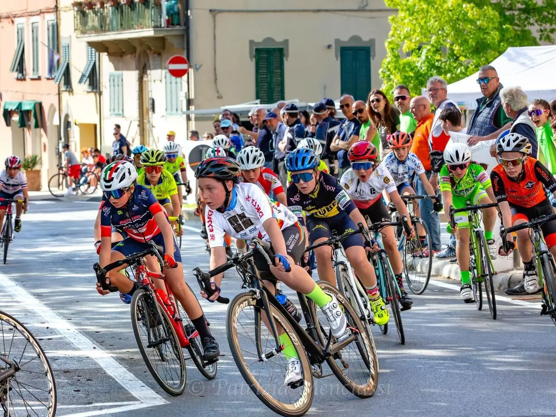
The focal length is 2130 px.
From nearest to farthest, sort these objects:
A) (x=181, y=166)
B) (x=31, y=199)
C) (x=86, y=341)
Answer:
(x=86, y=341) → (x=181, y=166) → (x=31, y=199)

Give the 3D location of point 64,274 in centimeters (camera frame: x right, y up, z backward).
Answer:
(-281, -87, -2803)

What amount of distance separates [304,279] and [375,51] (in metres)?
57.0

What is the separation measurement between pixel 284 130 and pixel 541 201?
17.0m

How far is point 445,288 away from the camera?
2421cm

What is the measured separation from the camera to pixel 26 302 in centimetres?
2328

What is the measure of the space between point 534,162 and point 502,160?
0.95 feet

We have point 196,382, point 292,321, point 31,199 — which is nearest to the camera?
point 292,321

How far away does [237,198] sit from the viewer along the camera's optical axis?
1404cm

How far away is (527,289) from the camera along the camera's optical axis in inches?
710

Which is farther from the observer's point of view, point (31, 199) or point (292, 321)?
point (31, 199)

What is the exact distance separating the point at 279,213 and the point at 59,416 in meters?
3.05

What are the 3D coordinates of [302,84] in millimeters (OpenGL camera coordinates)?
(794, 4084, -69997)

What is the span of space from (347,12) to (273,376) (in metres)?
56.7

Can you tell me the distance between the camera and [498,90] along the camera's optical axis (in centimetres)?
2508

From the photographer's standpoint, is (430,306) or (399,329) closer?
(399,329)

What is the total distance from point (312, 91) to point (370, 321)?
176 feet

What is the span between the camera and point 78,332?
19.5 m

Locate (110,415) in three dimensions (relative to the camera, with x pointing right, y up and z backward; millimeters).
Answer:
(-1047, -1300, -13326)

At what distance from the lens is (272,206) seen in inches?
572

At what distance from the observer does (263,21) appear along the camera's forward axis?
68.8 meters

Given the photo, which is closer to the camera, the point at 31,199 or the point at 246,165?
the point at 246,165

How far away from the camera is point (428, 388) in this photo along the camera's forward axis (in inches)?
570
